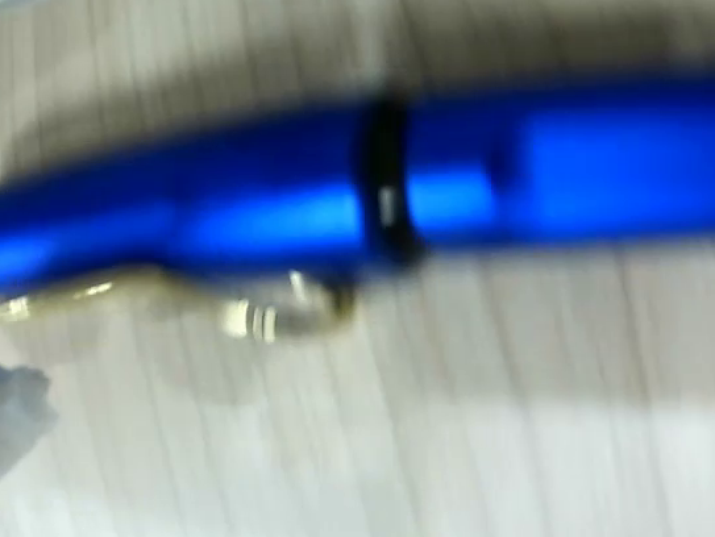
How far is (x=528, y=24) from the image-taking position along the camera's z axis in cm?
4.7

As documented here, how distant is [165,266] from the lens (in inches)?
2.08

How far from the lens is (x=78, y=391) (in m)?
0.076

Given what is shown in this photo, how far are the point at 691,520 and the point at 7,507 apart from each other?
8.2 cm

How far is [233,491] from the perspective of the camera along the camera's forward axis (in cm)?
6.3

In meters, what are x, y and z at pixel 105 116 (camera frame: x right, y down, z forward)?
(-0.024, -0.015, 0.070)

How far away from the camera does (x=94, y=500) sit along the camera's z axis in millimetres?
75

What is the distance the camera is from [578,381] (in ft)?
0.155

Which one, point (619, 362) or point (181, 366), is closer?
point (619, 362)

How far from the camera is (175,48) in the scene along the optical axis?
64 millimetres

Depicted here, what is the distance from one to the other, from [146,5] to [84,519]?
0.054 metres

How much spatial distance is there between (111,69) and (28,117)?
0.016 metres

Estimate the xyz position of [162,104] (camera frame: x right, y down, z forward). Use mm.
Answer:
(-17, -14, 65)

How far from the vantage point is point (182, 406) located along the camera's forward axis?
66mm

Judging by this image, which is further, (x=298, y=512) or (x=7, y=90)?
(x=7, y=90)

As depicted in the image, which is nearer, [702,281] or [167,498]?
[702,281]
